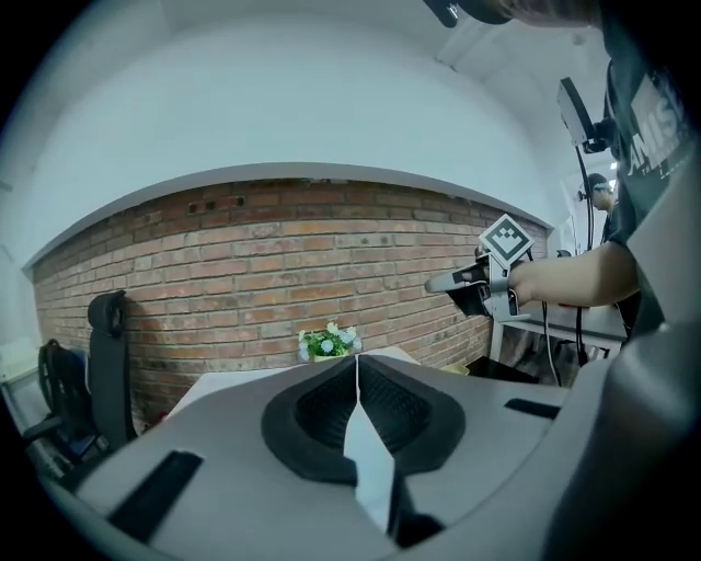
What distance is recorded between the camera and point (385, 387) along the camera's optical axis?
80 millimetres

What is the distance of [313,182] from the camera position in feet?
1.863

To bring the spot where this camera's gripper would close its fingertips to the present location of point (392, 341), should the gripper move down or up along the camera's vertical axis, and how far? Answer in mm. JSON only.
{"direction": "down", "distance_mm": 221}

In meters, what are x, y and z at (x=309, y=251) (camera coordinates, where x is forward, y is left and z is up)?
(0.576, 0.154, 0.095)

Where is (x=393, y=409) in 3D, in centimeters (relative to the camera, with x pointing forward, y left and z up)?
(7.2, -2.2, -6.9)

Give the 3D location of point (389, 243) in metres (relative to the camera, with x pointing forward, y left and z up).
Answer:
(0.666, -0.152, 0.141)

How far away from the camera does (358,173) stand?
0.521 m

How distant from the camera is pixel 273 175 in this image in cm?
46.4

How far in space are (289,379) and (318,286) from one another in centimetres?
52.0

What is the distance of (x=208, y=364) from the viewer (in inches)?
18.36

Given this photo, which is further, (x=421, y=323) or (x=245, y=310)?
(x=421, y=323)

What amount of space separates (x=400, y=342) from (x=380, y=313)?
17.2 centimetres

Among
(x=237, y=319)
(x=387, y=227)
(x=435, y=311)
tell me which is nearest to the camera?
(x=237, y=319)

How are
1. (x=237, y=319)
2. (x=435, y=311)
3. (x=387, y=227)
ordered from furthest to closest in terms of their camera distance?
(x=435, y=311), (x=387, y=227), (x=237, y=319)

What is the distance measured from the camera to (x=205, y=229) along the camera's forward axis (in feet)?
1.518

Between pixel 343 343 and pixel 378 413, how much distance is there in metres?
0.428

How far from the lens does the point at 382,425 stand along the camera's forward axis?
80 mm

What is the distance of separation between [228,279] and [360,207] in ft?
1.838

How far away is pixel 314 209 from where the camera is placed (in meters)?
0.575

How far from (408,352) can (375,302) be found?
11.72 inches

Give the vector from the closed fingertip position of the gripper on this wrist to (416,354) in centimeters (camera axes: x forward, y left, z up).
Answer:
(60.9, -29.7, -31.2)

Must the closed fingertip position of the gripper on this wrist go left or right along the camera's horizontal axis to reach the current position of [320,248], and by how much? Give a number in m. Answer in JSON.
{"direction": "left", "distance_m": 0.124}

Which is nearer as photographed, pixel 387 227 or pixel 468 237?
pixel 387 227

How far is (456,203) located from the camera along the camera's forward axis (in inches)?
31.05

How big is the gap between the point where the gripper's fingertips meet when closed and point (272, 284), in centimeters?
51.8

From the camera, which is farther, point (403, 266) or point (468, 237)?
point (468, 237)

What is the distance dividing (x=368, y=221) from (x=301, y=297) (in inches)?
15.24
